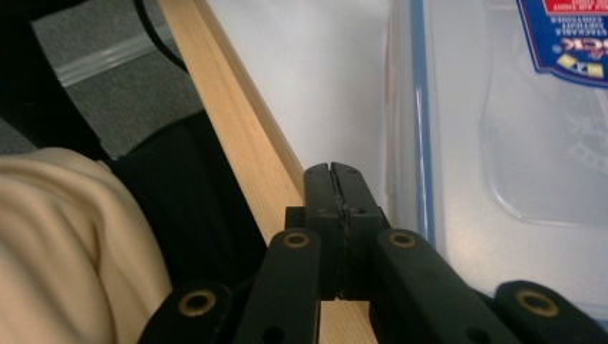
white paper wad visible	false
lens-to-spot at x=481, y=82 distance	7.4 inches
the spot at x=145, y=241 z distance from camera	9.6 inches
